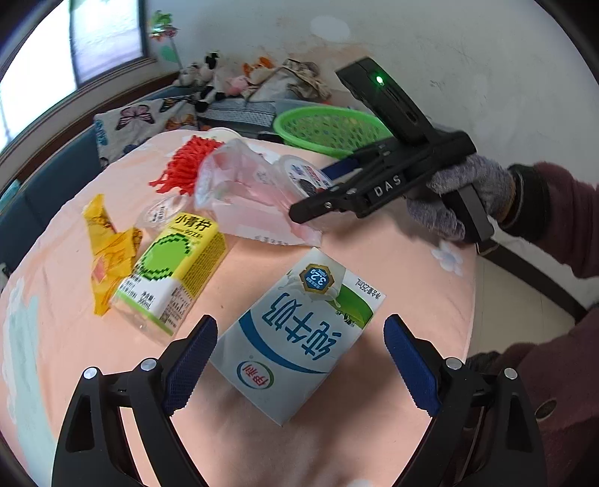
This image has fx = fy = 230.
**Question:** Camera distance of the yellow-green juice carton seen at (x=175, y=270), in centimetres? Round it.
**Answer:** 15cm

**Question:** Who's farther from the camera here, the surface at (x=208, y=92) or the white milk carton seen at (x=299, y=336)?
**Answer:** the surface at (x=208, y=92)

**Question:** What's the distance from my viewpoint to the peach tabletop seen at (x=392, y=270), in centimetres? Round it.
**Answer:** 21cm

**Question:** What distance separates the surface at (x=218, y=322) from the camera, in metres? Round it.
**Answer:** 0.17m

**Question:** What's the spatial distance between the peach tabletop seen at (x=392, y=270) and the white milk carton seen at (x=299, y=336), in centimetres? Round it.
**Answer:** 12cm

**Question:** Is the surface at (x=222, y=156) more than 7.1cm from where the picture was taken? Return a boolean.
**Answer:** true

